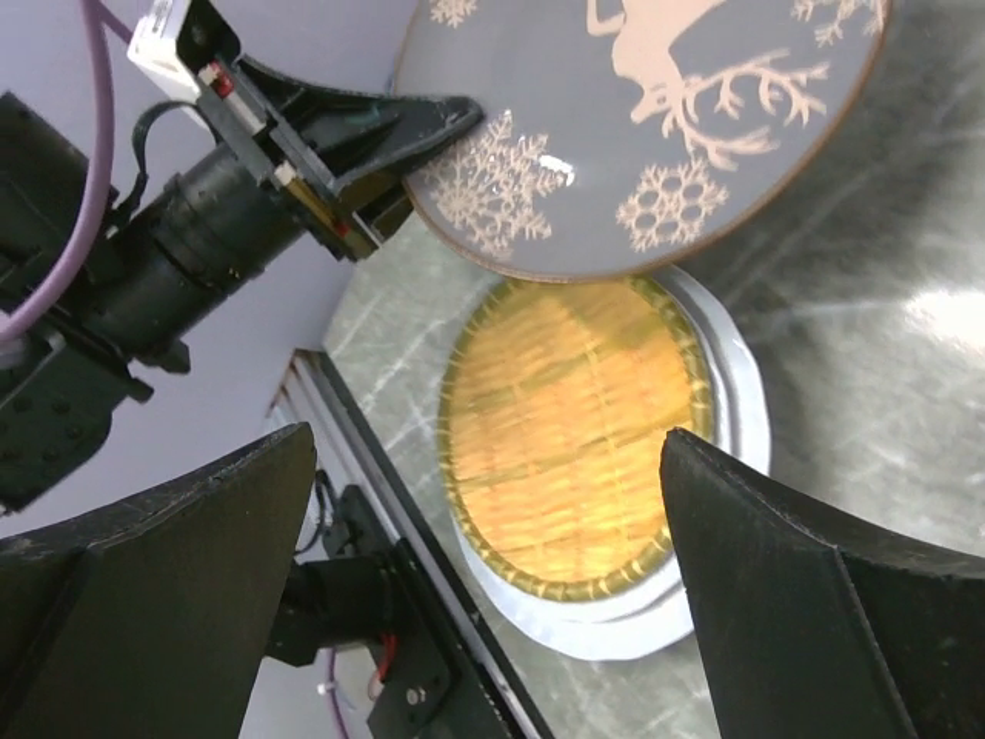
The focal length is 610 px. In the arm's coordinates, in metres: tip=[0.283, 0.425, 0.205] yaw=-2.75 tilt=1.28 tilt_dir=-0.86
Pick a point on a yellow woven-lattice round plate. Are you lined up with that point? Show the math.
Yellow woven-lattice round plate: at (570, 377)
Going straight down, the gripper lands at: (800, 481)
Gap right in the picture ≈ -0.096 m
Gap up in the picture ≈ 0.058 m
Picture right, in the arm's axes = (cos(yaw), sin(yaw)) = (cos(-2.75), sin(-2.75)) = (-0.924, -0.382)
Picture up, in the arm's axes = (-sin(yaw), cos(yaw)) = (0.382, -0.924)
Move = gap right × picture right + gap up × picture up = -0.096 × (-0.924, -0.382) + 0.058 × (0.382, -0.924) = (0.111, -0.017) m
Target = tip + move = (0.283, 0.425) + (0.111, -0.017) = (0.394, 0.408) m
Distance to move = √(0.111² + (-0.017)²) = 0.112 m
Lined up (within 0.02 m)? 0.112 ≥ 0.02, so no
